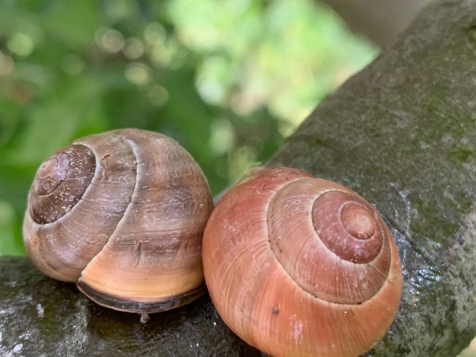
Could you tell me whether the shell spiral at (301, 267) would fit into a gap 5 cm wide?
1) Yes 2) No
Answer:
1
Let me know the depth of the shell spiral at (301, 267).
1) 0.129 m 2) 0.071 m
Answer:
2
